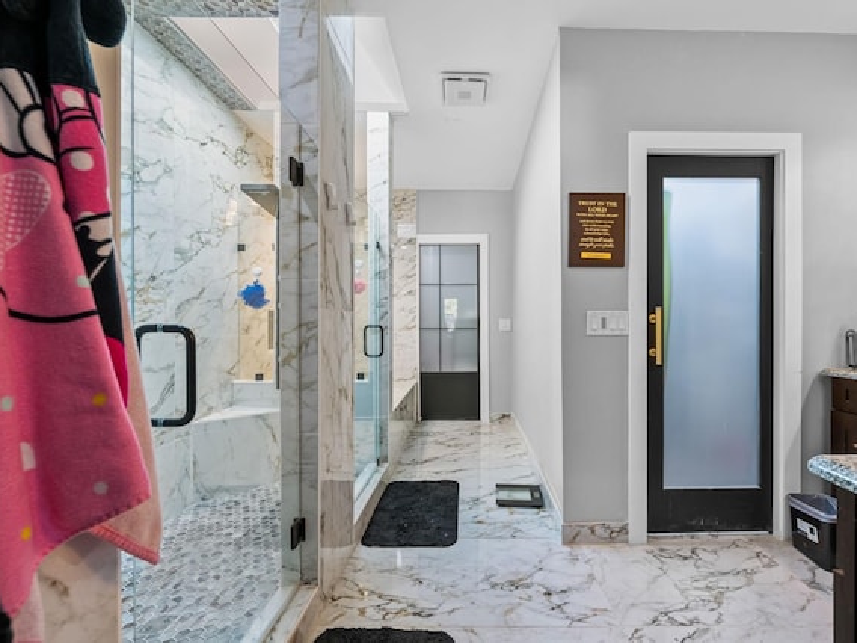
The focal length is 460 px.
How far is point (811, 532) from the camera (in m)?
2.168
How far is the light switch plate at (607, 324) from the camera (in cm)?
231.6
